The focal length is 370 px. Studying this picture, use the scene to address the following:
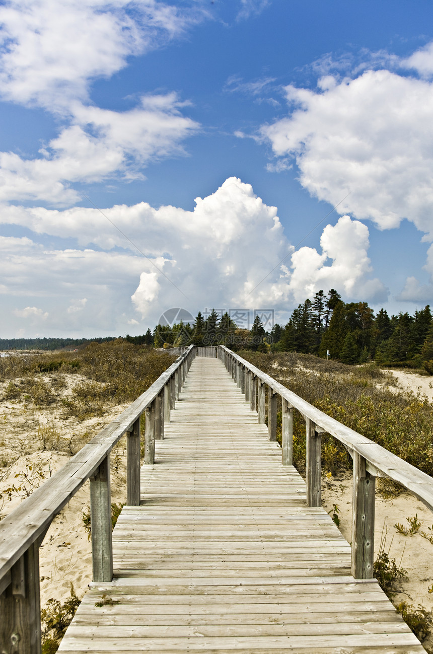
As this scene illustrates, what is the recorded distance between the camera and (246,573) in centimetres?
280

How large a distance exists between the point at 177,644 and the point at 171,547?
1008 mm

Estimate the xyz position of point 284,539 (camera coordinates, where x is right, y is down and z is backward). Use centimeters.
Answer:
(60, 186, -328)

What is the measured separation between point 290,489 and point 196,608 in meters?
2.15

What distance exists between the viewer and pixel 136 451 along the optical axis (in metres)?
3.72

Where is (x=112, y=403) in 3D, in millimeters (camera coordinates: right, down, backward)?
(-3100, 2282, -11164)

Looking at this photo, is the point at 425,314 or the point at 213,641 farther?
the point at 425,314

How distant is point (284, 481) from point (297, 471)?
812 millimetres

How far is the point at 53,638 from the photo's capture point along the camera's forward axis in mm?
2604

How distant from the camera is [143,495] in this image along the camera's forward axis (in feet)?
13.6

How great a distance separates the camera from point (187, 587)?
2.63m

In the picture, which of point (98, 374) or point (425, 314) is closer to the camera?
point (98, 374)

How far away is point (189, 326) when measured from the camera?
6706 cm

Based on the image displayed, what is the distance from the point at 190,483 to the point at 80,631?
7.55 feet

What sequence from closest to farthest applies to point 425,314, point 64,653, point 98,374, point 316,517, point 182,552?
point 64,653 → point 182,552 → point 316,517 → point 98,374 → point 425,314

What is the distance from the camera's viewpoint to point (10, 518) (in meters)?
1.61

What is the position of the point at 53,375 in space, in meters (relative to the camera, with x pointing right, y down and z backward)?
(-6.11, 1.81, -14.01)

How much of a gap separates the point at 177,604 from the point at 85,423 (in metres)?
7.49

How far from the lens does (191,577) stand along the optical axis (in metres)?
2.74

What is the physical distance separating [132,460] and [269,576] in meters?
1.63

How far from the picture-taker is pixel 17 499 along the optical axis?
5.52m

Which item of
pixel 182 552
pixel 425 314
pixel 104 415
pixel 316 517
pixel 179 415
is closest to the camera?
pixel 182 552

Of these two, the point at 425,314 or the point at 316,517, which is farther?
the point at 425,314
